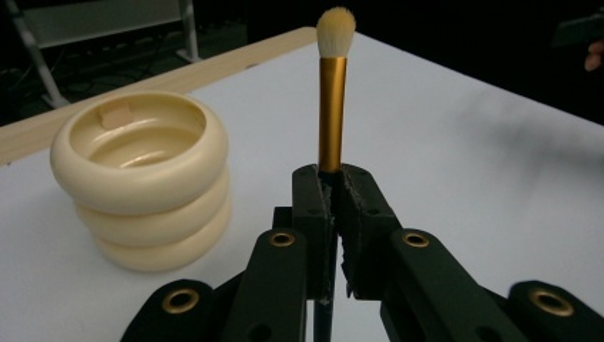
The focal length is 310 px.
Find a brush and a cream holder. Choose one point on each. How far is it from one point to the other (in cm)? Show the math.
Brush: at (336, 24), depth ≈ 8.9 cm
Cream holder: at (138, 148), depth ≈ 24.6 cm
Offset in the image plane ≈ 14.2 cm
Depth offset = 24.6 - 8.9 = 15.7 cm
Total distance = √(offset in the image plane² + depth offset²) = √(14.2² + 15.7²) = 21.2 cm
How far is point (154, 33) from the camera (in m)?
2.013
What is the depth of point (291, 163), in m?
0.334
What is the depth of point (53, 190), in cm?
27.1
